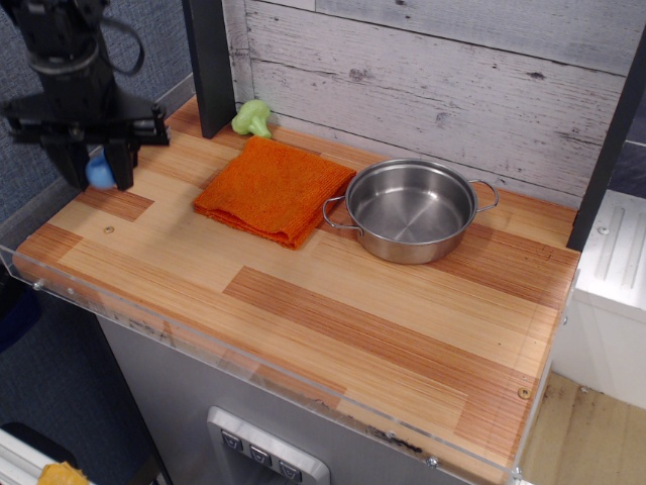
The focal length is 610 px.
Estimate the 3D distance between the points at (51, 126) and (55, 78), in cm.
4.7
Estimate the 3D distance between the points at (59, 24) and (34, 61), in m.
0.031
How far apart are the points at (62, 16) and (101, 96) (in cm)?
6.6
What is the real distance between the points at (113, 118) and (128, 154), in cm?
2.7
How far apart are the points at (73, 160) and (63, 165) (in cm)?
0.7
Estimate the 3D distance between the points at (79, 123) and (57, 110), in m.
0.014
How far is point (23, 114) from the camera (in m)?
0.381
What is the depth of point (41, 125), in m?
0.391
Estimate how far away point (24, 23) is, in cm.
32.6
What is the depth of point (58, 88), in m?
0.360
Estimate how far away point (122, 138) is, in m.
0.394
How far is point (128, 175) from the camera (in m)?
0.418
